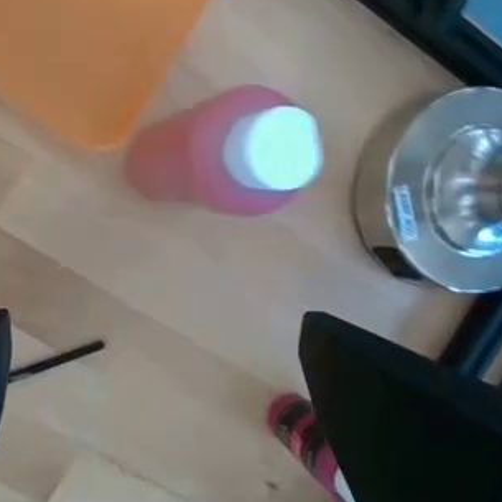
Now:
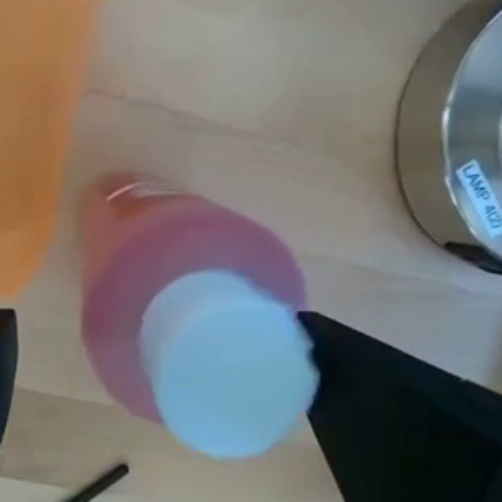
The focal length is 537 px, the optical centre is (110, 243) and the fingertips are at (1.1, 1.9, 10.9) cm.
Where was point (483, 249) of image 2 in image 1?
[397, 251]
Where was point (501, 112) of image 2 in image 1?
[426, 167]
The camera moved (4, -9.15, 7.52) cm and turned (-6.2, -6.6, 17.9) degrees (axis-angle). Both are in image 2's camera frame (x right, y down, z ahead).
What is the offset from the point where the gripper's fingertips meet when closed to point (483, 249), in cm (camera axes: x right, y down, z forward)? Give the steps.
Same point in image 1: (397, 251)
Lens distortion: small
With the camera's turn undone = (397, 251) rotated by (6.2, 6.6, -17.9) degrees = (464, 85)
Shift in y = 85 - 249 = -164 px
Pixels from centre = 85 - 243 = -158 px
Depth = (focal length * move down - pixels from centre * move ahead) / shift = (537 * (-9.15) - (-158) * 7.52) / (-164) = (-4913.55 - (-1188.16)) / (-164) = -3725.39 / (-164) = 22.7 cm
Right of the camera = (x - centre x) * depth / focal length = (483 - 110) * 22.7 / 537 = 15.8 cm
Down from the camera = (y - centre y) * depth / focal length = (249 - 243) * 22.7 / 537 = 0.3 cm
From the fingertips = (right, down, depth) - fingertips = (15.8, 0.3, 22.7) - (1.1, 1.9, 10.9) = (14.7, -1.6, 11.8) cm
Between the fingers? no
